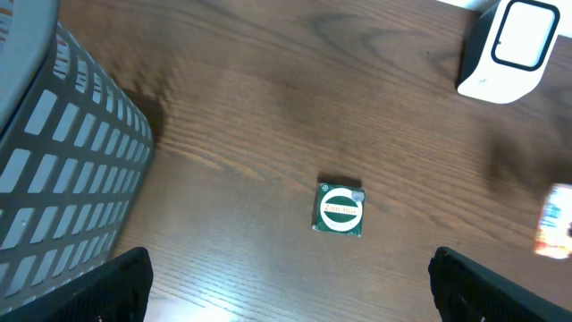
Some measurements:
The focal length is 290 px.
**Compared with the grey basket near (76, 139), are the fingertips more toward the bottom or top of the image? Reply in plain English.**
The fingertips are nearer the bottom of the image than the grey basket near (76, 139).

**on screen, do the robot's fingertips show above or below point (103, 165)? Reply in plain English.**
In the picture, the robot's fingertips are below point (103, 165).

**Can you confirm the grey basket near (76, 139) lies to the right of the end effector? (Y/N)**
N.

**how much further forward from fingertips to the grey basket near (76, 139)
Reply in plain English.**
Along where the gripper points, the separation between its tips and the grey basket near (76, 139) is 12.1 cm.

